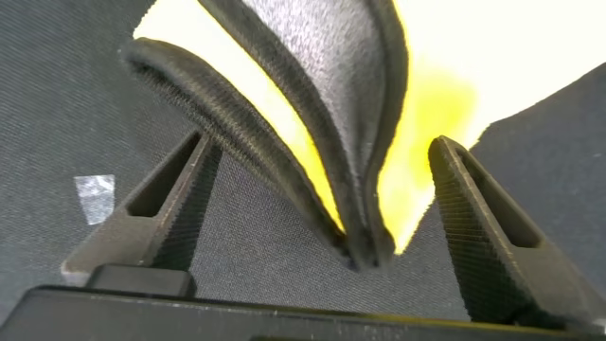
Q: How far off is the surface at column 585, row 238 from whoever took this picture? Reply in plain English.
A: Looking through the camera, the surface at column 585, row 238 is about 0.195 meters away.
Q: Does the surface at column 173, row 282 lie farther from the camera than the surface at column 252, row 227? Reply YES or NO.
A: NO
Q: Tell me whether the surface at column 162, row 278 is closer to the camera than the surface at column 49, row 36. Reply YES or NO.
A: YES
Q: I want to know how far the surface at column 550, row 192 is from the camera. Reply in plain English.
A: Along the camera's viewing axis, the surface at column 550, row 192 is 0.186 meters out.
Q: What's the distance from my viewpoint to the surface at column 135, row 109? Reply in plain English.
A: Relative to the camera, the surface at column 135, row 109 sits at a depth of 0.155 meters.
